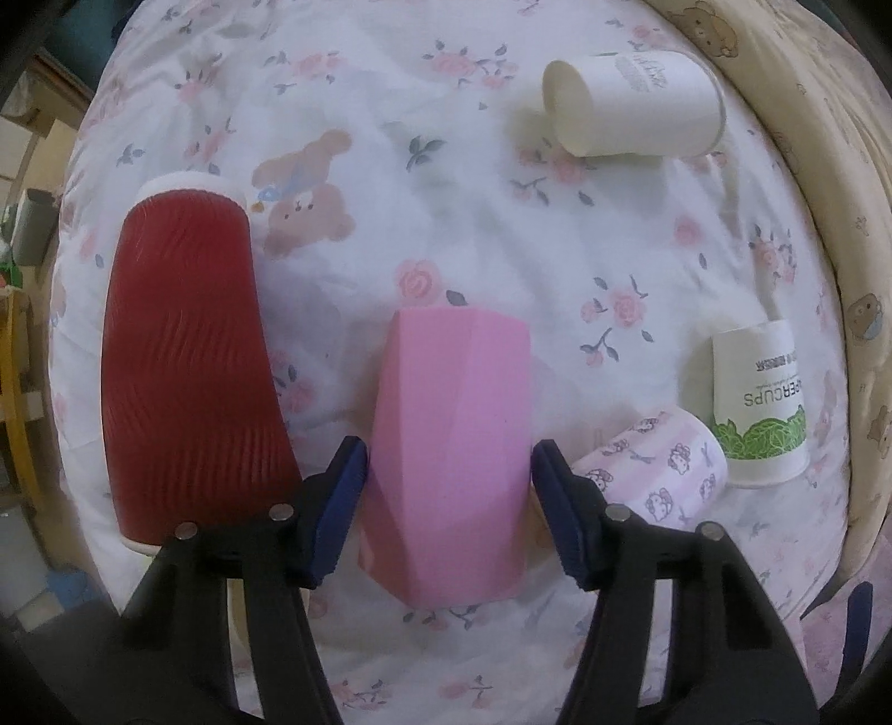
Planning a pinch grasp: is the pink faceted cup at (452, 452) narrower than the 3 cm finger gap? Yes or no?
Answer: No.
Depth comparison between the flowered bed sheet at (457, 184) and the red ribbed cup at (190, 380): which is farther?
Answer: The flowered bed sheet.
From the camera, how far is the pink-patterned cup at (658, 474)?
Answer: 10 cm.
